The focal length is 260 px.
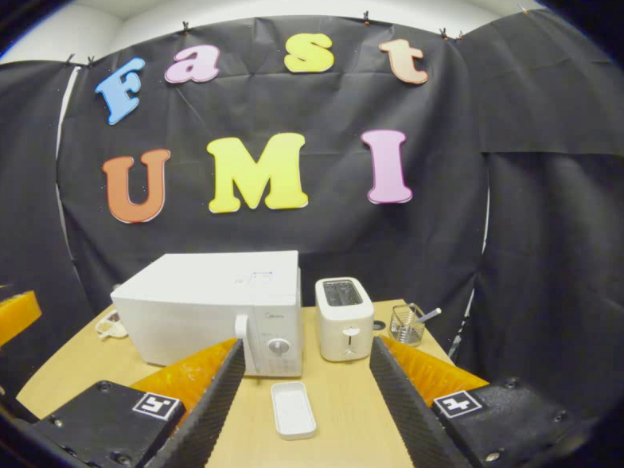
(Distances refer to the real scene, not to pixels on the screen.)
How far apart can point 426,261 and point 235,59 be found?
3.988ft

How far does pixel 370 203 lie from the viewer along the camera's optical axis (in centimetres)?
90.1

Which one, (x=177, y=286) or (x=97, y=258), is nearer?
(x=177, y=286)

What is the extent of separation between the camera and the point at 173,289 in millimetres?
477

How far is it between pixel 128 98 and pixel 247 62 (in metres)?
0.54

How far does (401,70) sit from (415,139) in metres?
0.37

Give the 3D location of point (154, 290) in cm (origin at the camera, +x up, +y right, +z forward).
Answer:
(-13.9, -34.6, 46.2)

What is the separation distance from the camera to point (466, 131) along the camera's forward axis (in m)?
0.82

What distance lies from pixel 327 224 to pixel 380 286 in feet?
1.16

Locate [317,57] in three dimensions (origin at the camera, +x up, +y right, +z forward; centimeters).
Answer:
(81.4, 3.6, 78.7)

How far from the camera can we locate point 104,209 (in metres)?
0.80

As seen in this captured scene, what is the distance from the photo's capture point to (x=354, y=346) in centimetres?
54.1

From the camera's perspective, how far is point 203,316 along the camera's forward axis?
435 mm

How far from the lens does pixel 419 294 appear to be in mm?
979

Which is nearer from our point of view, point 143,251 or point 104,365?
point 104,365

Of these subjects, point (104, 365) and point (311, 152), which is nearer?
point (104, 365)

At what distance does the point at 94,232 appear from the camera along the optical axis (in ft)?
2.65

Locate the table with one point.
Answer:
[334, 460]
